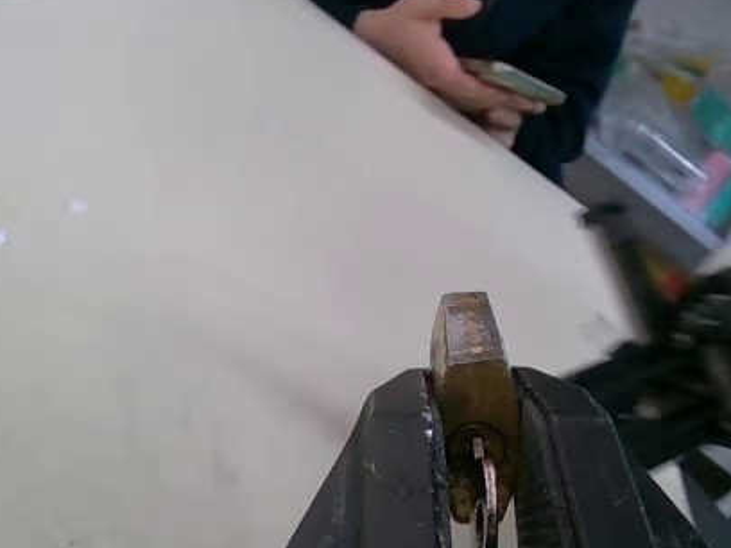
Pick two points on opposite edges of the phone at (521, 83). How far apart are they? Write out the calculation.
Actual size: about 9.6 cm
Endpoints: (465, 61), (565, 100)
Size in pixels = sqrt((565 - 465)^2 + (100 - 61)^2) = 107 px
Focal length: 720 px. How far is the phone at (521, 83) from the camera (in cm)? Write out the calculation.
Distance = focal length * actual size / size in pixels = 720 * 9.6 / 107 = 64.6 cm
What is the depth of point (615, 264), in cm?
21.2
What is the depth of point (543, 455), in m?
0.077
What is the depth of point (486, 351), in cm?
9.7
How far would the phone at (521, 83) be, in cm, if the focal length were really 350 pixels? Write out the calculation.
Distance = focal length * actual size / size in pixels = 350 * 9.6 / 107 = 31.4 cm
